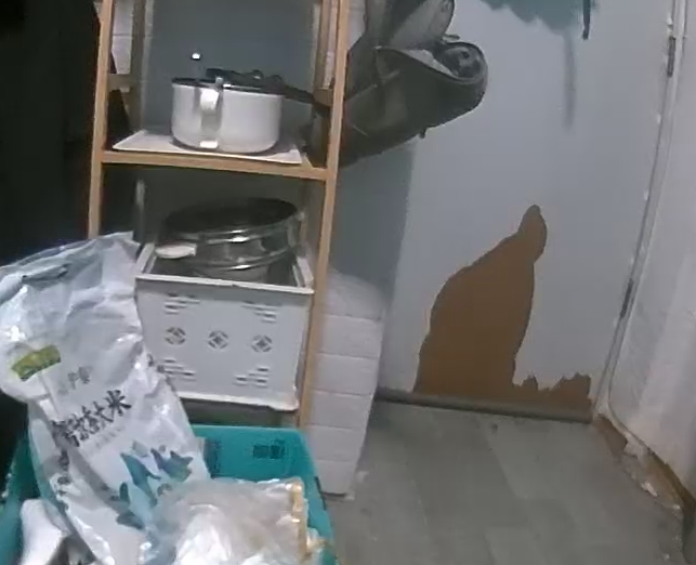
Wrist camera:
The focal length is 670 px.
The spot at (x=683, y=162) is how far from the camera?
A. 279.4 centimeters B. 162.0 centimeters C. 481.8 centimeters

B

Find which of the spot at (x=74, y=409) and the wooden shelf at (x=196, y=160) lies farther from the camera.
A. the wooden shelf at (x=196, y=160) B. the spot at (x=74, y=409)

A

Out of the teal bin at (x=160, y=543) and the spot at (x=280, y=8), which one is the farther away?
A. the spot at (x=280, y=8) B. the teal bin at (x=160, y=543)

A

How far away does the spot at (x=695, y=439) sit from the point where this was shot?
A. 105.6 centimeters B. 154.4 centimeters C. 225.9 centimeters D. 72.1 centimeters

B

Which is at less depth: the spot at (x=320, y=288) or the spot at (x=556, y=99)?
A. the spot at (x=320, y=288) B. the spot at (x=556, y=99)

A

